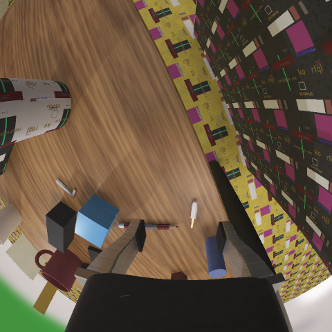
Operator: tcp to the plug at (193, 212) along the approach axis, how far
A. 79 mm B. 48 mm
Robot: A
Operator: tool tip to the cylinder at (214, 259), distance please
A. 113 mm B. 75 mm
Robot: A
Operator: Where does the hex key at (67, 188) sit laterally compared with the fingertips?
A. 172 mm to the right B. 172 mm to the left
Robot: B
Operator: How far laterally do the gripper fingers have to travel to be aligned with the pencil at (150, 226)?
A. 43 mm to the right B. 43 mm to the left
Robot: B
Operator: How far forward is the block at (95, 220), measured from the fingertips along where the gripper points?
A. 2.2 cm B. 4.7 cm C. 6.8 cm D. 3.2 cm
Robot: B
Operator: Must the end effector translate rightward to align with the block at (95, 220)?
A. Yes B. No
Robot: B
